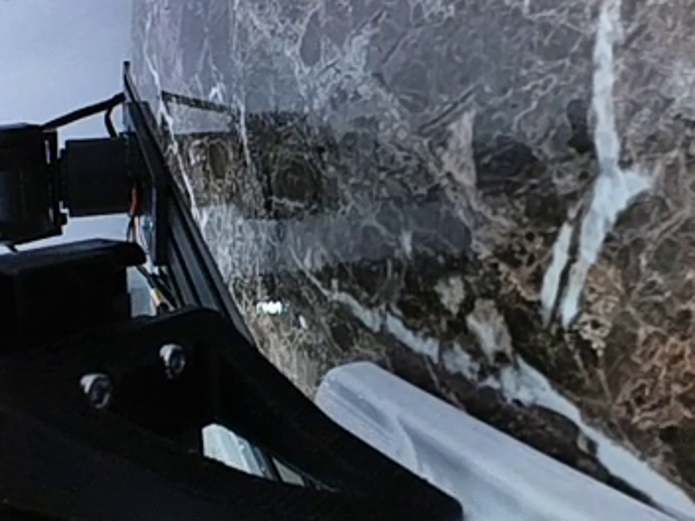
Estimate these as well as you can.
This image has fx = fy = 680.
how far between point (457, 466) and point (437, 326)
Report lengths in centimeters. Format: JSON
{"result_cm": 3.7}
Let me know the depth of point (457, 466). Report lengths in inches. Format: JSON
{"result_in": 4.4}
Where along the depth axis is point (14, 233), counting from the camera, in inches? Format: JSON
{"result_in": 18.0}
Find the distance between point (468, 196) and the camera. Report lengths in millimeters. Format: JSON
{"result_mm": 126}
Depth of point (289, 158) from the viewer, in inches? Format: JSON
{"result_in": 8.6}
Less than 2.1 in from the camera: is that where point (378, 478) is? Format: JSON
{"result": false}
